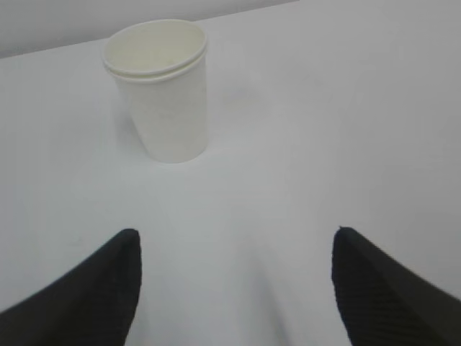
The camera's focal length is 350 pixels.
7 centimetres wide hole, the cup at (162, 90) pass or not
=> yes
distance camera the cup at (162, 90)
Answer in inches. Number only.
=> 8.9
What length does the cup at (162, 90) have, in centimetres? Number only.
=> 10.3
